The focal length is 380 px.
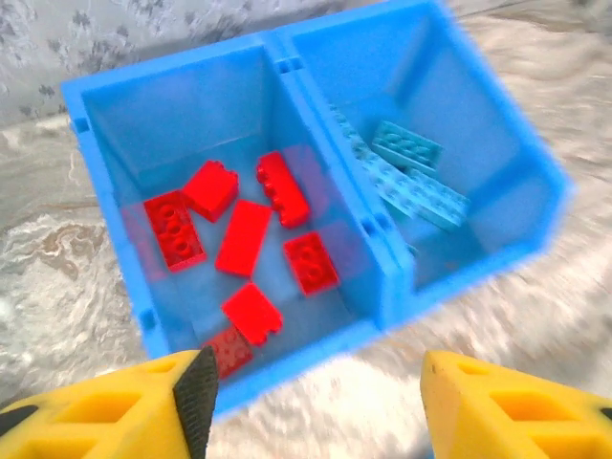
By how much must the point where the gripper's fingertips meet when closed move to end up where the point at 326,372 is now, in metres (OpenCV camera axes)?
(0.012, 0.084, 0.221)

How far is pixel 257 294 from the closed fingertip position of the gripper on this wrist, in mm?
206

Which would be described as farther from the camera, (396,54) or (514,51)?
(514,51)

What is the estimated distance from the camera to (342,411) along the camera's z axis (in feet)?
1.003

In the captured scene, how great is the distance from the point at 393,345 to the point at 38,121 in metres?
0.393

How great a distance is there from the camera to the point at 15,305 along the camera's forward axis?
30.1 centimetres

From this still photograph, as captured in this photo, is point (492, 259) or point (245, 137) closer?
point (492, 259)

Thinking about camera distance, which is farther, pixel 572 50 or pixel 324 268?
pixel 572 50

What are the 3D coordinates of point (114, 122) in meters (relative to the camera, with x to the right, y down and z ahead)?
(-0.148, -0.081, 0.280)

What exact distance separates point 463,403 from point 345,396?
0.868ft

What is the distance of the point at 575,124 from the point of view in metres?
0.441

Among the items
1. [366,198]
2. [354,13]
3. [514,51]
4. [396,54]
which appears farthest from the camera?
[514,51]

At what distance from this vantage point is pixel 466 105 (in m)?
0.323

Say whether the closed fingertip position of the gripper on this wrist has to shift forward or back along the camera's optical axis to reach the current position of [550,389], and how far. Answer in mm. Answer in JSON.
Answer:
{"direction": "back", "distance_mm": 25}

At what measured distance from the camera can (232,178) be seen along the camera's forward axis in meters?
0.325

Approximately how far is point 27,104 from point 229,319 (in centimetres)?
28.4

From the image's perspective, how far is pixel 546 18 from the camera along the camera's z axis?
0.499m

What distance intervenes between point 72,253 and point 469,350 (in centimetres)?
36.0

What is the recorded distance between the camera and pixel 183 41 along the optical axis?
1.193 feet

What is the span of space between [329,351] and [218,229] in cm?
14.9

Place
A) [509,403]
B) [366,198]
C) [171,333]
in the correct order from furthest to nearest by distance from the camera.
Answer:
[366,198] > [171,333] > [509,403]

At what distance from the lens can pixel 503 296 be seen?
35.7cm

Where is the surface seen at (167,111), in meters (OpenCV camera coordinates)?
(-0.113, -0.094, 0.295)

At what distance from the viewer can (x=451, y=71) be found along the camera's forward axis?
1.062ft

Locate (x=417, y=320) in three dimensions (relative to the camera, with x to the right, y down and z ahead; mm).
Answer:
(96, 82, 339)

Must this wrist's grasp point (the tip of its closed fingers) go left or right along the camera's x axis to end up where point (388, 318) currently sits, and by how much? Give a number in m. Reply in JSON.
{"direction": "right", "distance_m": 0.054}

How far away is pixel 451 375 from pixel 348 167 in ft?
0.628
